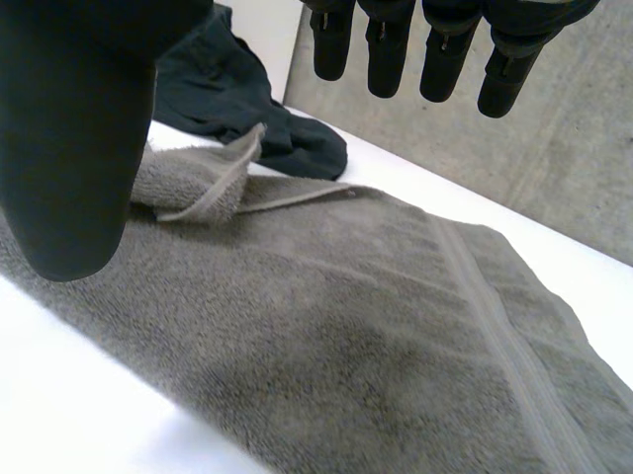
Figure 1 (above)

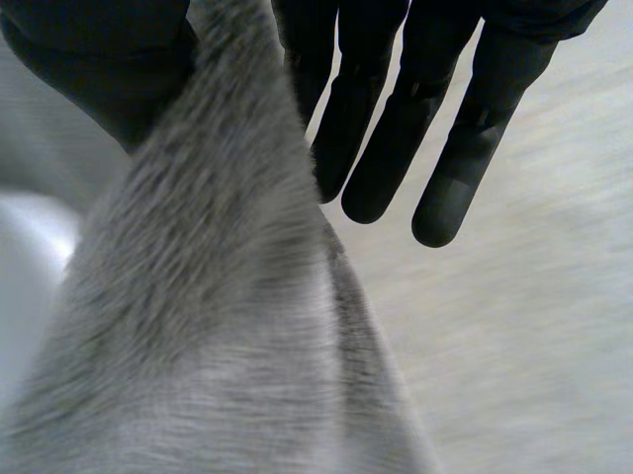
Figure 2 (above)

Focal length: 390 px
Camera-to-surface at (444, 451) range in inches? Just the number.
20.8
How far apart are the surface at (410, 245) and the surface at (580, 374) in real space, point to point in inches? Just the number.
10.9
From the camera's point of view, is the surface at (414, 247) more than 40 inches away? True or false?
False
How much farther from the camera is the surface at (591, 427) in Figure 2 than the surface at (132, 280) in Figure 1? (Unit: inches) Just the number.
9.6
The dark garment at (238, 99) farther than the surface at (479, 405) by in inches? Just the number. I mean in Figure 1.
13.7
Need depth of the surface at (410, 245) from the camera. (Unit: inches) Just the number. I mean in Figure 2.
22.5
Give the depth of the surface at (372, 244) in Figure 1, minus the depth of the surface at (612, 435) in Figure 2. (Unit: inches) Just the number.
-4.3
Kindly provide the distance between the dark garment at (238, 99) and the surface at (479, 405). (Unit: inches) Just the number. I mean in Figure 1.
20.2
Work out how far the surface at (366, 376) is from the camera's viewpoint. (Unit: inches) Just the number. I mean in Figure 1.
9.2
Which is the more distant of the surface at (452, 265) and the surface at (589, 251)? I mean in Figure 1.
surface at (589, 251)
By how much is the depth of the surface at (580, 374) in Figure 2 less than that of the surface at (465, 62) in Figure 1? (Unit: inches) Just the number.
5.4
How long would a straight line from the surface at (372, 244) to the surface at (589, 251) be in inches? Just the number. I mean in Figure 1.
14.9
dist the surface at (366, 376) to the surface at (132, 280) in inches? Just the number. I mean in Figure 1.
6.3
